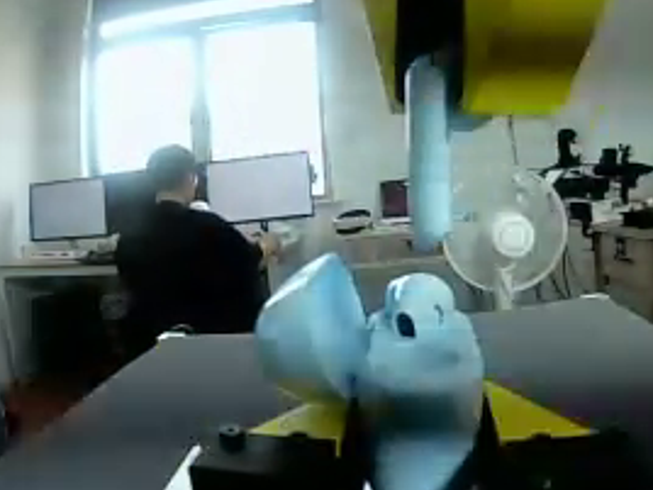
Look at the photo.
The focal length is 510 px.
Of the small pale earbud at <425, 154> and pixel <162, 93>, the camera is closer to the small pale earbud at <425, 154>.
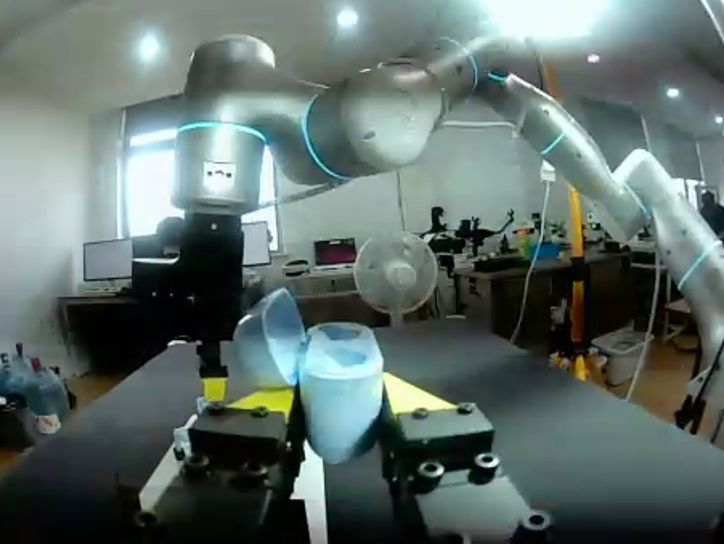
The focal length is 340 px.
Of the earbud case at <341, 393> and pixel <73, 151>, the camera is closer to the earbud case at <341, 393>.
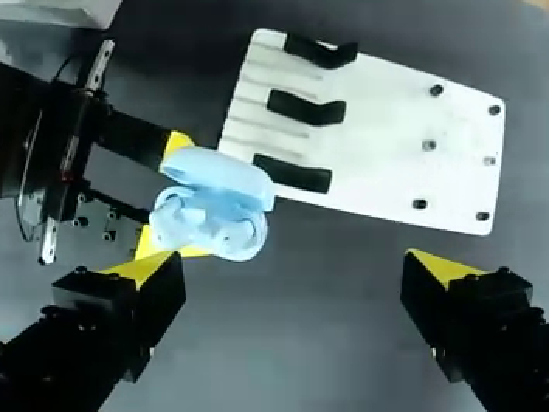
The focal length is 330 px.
Of pixel <248, 208> and pixel <422, 377>, the camera is closer to pixel <248, 208>.
